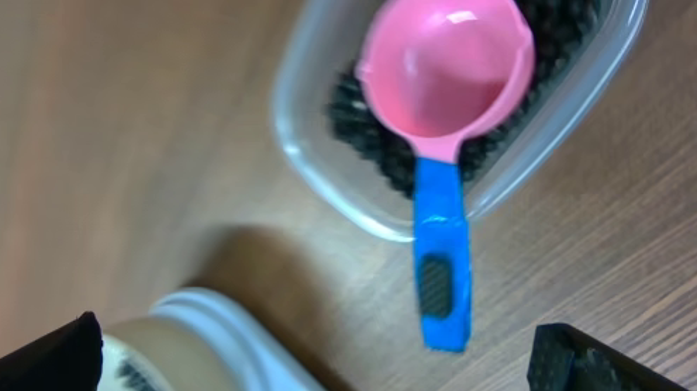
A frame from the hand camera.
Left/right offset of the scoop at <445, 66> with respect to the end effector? 2.4 inches to the right.
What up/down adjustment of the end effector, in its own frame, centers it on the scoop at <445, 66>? 1.0 inches up.
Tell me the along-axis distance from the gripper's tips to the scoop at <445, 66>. 6.2 inches.
